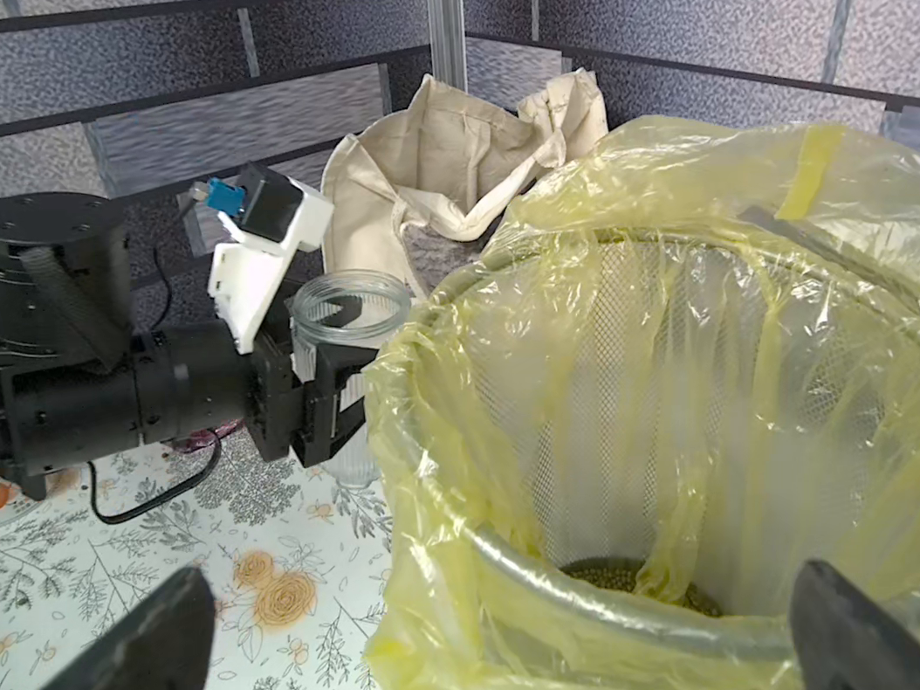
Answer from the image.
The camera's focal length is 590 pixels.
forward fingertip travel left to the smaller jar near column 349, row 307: 26.9 centimeters.
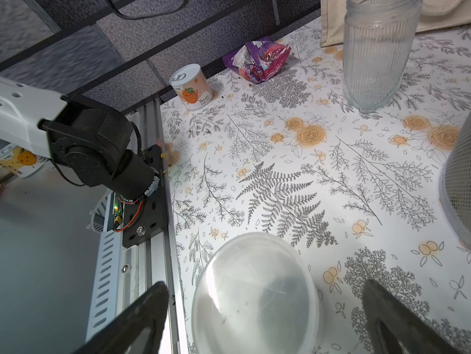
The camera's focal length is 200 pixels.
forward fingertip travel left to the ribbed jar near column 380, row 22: 20.8 centimeters.
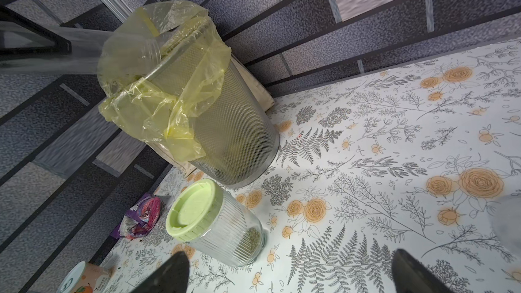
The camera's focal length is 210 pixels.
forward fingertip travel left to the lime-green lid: 15.0 centimeters.
